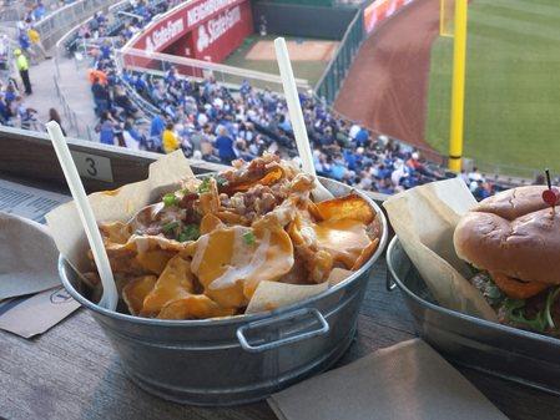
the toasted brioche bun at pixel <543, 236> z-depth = 27.6 inches.
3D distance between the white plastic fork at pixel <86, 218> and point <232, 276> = 3.8 inches.
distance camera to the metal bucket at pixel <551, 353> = 26.4 inches.
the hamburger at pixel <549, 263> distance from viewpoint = 27.3 inches.
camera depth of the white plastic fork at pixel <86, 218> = 25.3 inches.
